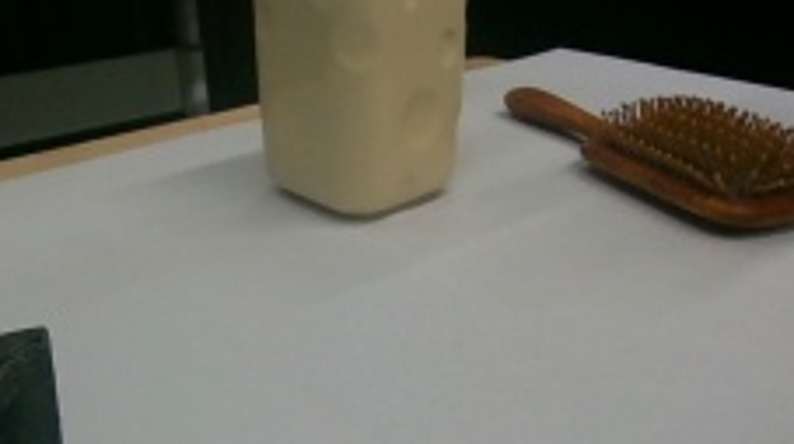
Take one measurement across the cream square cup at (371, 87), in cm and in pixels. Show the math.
True size: about 9.8 cm
Endpoints: (260, 87), (459, 87)
Size in pixels = 459 - 260 = 199 px
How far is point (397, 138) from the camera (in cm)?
36.2
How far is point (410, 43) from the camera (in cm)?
34.3
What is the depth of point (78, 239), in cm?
36.2
